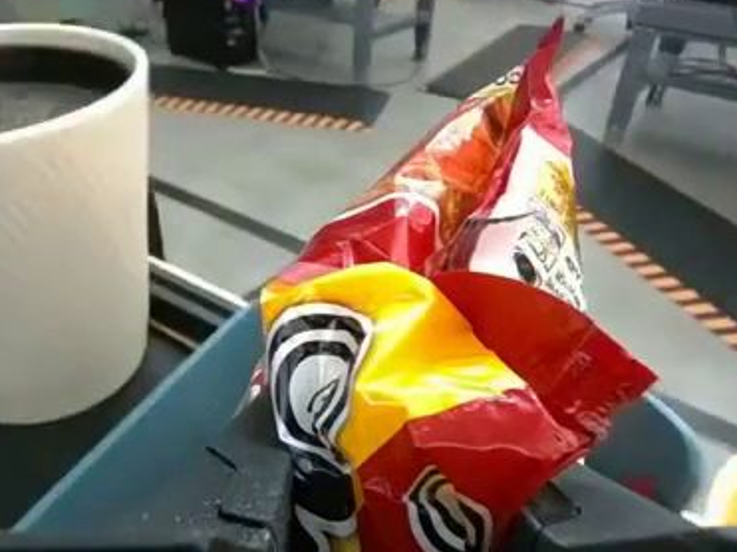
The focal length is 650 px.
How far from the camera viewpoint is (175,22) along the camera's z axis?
3.14 metres

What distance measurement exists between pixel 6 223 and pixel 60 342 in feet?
0.20

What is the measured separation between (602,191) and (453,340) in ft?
7.78

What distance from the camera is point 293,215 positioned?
2041 millimetres

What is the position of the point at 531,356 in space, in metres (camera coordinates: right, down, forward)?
(0.019, 0.010, 0.080)

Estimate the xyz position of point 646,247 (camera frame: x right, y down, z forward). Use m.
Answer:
(0.828, -0.085, 2.024)

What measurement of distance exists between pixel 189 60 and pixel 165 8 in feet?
0.87

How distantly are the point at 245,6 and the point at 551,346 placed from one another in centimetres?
328.4

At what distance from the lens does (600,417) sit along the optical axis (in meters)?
0.08

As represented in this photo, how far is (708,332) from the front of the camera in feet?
5.58

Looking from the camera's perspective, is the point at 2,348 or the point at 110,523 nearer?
the point at 110,523

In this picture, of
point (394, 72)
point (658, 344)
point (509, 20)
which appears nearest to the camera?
point (658, 344)

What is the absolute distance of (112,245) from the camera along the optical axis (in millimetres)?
240

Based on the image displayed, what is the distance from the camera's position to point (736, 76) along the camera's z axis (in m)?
2.56

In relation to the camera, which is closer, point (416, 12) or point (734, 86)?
point (734, 86)

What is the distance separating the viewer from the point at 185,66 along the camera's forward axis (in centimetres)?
311.9

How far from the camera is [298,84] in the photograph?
2983 millimetres

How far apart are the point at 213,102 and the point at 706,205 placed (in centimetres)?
193.2

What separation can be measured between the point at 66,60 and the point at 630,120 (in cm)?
286.5

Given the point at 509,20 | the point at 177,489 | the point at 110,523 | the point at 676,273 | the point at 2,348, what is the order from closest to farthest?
the point at 177,489, the point at 110,523, the point at 2,348, the point at 676,273, the point at 509,20

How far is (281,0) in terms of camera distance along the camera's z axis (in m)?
3.24

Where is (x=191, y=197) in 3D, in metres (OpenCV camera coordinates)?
(-0.589, -0.260, 2.106)

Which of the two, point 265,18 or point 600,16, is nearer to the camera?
point 265,18
